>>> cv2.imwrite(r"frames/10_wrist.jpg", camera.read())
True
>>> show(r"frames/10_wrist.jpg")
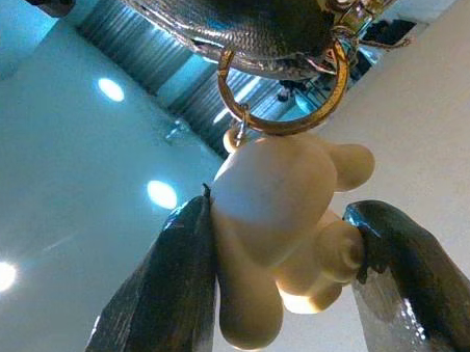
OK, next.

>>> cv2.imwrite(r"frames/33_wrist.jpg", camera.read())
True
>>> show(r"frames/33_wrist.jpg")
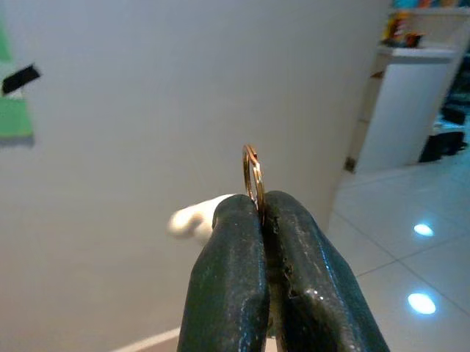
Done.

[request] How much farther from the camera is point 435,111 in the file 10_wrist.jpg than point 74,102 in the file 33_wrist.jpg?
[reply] 11.8 cm
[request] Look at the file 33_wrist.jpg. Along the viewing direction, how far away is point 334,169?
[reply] 78.1 cm
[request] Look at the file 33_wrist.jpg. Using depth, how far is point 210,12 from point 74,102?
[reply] 24.8 cm
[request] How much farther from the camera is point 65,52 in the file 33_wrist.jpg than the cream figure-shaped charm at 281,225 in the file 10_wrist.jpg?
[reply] 32.9 cm
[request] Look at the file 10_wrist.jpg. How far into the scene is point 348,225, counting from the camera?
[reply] 8.6 cm
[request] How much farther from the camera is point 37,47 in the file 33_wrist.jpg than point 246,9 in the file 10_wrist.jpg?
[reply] 32.0 cm
